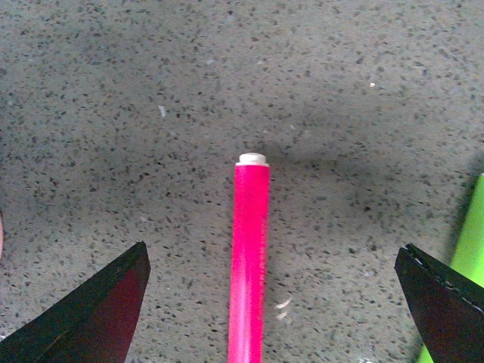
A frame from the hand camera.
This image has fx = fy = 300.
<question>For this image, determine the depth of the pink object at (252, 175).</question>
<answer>13.2 centimetres.</answer>
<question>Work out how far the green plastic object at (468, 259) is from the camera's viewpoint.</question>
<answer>12.6 centimetres.</answer>
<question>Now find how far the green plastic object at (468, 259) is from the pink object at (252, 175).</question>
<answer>9.8 centimetres.</answer>
